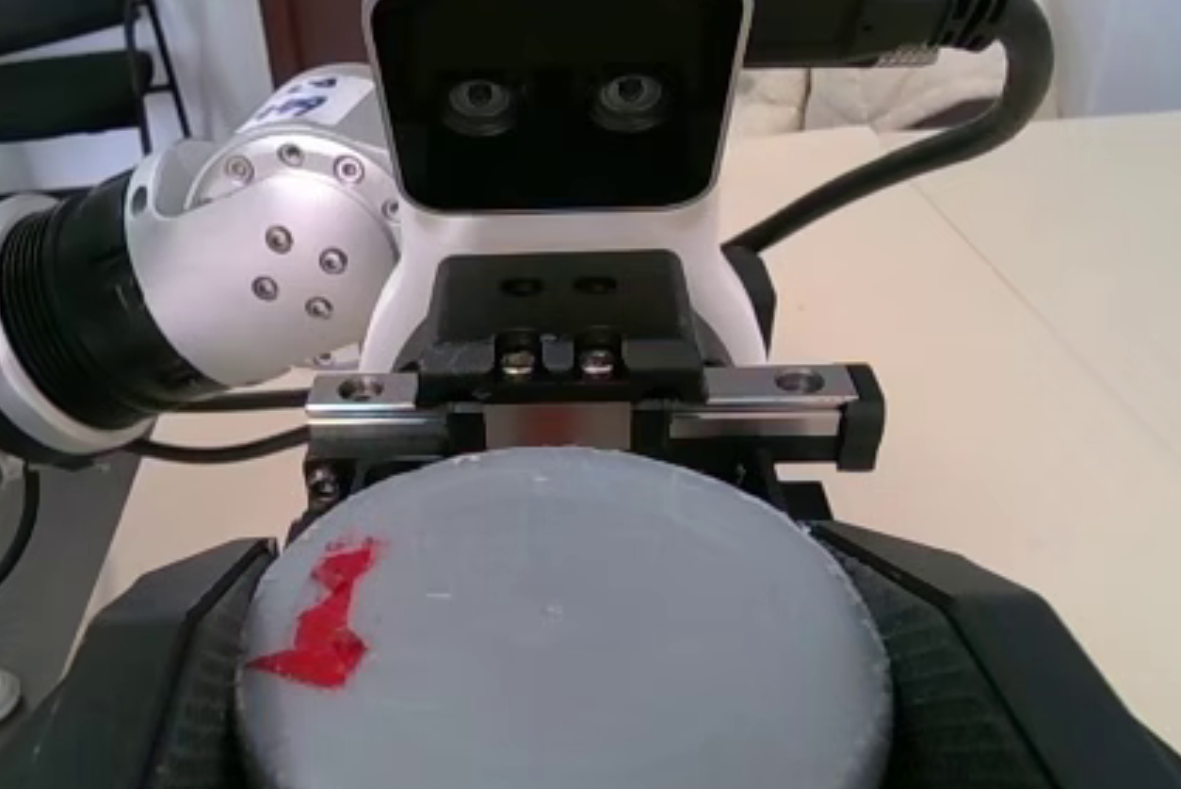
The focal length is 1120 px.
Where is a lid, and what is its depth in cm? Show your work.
Location: (558, 697)
Endpoints: (241, 719), (888, 719)
Size in pixels = 888 − 241 = 647 px
True size ≈ 4.4 cm
Depth = focal length × true size ÷ size in pixels = 1120 × 4.4 ÷ 647 = 7.6 cm
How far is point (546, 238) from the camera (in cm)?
15.0
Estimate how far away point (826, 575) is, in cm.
8.4
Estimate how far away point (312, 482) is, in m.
0.141
